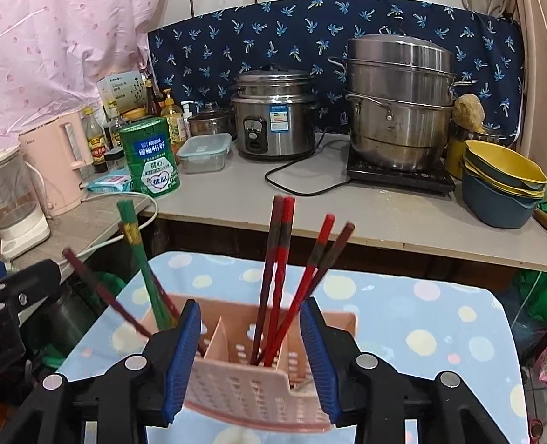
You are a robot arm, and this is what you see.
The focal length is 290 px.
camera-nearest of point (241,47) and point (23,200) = point (23,200)
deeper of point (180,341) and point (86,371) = point (86,371)
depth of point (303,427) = 25 cm
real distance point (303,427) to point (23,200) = 77 cm
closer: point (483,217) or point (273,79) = point (483,217)
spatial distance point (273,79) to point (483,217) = 63 cm
